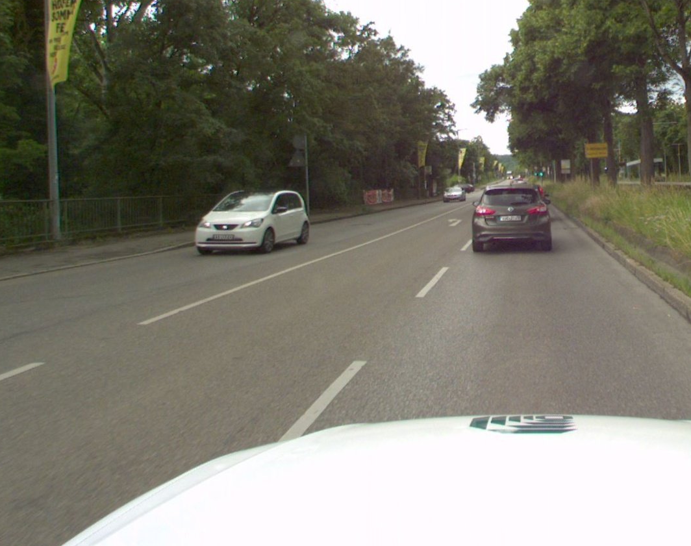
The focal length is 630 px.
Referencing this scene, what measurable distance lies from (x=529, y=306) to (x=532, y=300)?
366 millimetres

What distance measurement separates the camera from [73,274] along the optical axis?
13.0m

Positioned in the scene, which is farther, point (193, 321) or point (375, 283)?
point (375, 283)

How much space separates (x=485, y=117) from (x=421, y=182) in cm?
3042

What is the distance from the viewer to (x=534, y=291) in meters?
8.45

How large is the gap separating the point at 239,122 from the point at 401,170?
30.6m

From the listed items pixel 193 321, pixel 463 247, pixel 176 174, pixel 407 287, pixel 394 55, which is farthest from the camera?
pixel 394 55

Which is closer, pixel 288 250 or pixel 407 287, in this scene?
pixel 407 287

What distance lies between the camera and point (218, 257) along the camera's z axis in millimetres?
15004

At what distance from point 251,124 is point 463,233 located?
13.6 metres

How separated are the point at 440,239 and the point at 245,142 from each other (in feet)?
50.7

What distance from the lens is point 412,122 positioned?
180ft

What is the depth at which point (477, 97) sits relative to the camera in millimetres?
37190

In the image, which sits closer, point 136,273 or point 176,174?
point 136,273

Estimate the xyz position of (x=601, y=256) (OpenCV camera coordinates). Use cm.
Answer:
(504, -23, 1181)

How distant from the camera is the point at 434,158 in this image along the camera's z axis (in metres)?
75.5

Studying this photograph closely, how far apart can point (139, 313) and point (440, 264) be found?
17.1ft

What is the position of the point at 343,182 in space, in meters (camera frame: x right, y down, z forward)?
(0.06, -5.54, 40.42)

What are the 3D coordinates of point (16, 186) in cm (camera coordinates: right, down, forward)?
(-1055, -309, 2465)

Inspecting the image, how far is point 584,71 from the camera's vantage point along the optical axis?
24.5 meters

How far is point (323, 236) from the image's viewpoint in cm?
2012

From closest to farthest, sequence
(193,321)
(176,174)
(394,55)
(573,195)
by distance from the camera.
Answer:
(193,321) < (176,174) < (573,195) < (394,55)

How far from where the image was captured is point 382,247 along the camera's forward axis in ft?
51.9
